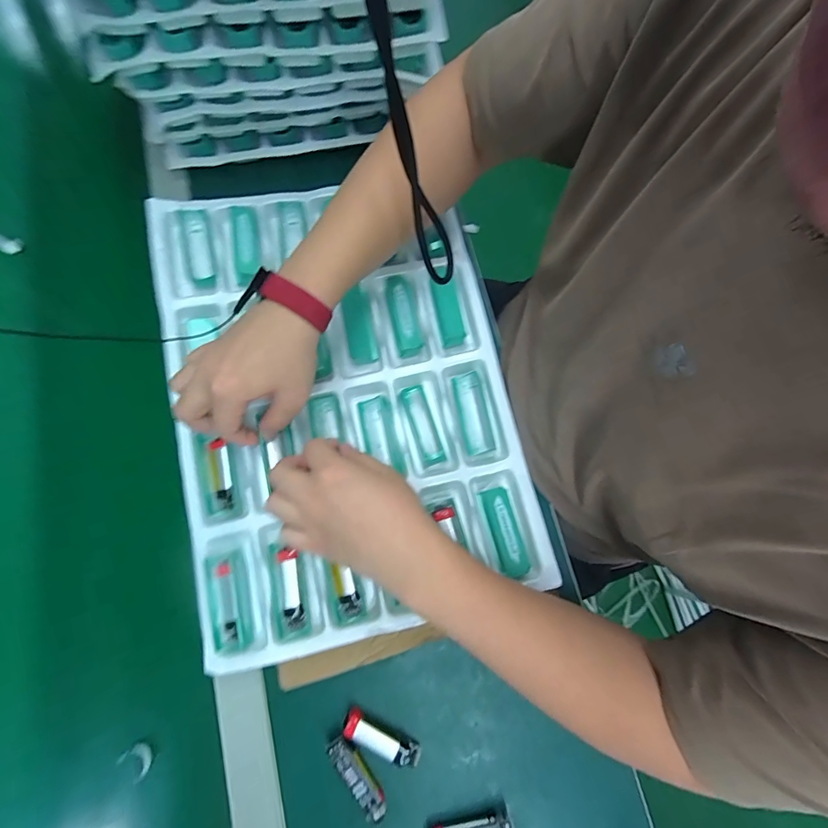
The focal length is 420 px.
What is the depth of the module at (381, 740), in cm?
35.4
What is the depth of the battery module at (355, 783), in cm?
34.3
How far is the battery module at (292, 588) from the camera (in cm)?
36.9
